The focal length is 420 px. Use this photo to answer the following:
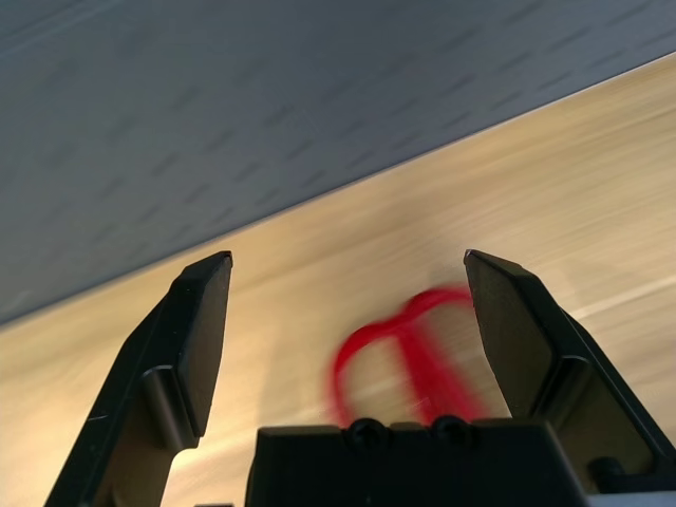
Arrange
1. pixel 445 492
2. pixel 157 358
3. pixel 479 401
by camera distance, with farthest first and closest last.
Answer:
pixel 479 401 → pixel 157 358 → pixel 445 492

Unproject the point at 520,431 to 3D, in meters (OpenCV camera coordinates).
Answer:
(0.027, 0.026, 0.062)

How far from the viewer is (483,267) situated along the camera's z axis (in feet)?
0.397

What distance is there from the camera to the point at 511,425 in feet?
0.205

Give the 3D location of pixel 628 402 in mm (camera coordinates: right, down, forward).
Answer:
(50, 25, 71)

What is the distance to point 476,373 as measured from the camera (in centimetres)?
18.1

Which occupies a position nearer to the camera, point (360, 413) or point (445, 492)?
point (445, 492)

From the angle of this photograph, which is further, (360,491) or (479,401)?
(479,401)

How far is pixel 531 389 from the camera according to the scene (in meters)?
0.091

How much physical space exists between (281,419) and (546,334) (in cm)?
14.5

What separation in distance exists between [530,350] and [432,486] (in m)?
0.049

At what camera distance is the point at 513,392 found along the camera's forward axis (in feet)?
0.328

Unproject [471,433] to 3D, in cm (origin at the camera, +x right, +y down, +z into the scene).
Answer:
(2.0, 2.7, 6.2)

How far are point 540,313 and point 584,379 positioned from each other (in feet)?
0.055

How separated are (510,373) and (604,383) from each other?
28 mm

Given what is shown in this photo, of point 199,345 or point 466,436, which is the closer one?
point 466,436

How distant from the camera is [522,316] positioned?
0.317 feet

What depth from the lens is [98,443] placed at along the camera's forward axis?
61 mm

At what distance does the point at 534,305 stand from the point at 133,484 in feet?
0.284

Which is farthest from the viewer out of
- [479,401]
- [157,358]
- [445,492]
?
[479,401]

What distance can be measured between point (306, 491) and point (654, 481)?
0.053 metres

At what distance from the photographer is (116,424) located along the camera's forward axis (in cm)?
6.4

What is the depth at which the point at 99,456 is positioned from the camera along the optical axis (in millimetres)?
60
